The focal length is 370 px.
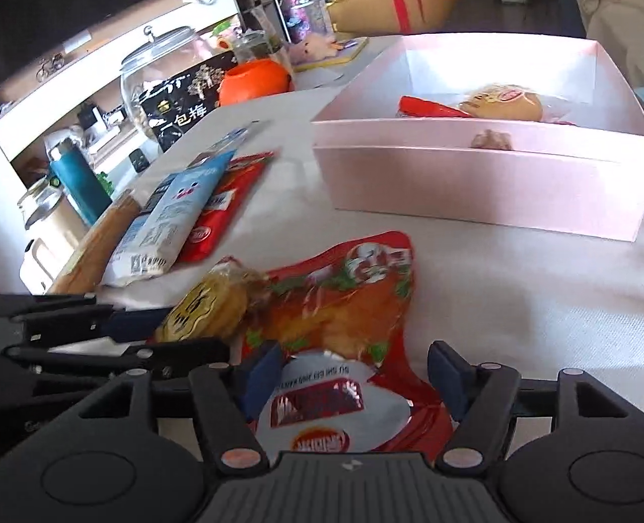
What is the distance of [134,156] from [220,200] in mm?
737

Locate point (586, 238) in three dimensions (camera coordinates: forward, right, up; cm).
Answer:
(17.0, 14.6, 1.3)

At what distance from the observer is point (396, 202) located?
0.22m

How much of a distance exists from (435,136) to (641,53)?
0.88 m

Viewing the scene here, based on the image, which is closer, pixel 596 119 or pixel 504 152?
pixel 504 152

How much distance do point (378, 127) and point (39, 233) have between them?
52.3cm

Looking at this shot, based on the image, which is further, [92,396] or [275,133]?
[275,133]

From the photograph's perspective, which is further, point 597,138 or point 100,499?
point 597,138

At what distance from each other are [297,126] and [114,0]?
2032 millimetres

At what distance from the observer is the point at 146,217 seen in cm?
29.7

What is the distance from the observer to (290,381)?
13.6 cm

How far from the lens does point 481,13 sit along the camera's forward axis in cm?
254.7

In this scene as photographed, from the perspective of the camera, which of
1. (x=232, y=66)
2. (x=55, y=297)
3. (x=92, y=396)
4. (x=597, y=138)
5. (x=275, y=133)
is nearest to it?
(x=92, y=396)

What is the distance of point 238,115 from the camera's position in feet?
1.54

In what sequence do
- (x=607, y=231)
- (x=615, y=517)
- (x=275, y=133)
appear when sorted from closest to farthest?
(x=615, y=517)
(x=607, y=231)
(x=275, y=133)

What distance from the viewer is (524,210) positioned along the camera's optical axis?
0.18 metres

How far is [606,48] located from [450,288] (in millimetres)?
1237

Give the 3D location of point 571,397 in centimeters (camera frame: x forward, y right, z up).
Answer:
(6.7, 5.5, -3.1)

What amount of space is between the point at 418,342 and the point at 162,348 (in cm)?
11.7

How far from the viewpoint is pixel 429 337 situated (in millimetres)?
166

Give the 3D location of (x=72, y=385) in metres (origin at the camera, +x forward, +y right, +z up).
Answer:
(0.111, -0.093, -0.045)

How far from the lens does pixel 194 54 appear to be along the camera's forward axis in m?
0.75

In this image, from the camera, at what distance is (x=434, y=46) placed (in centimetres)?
29.6
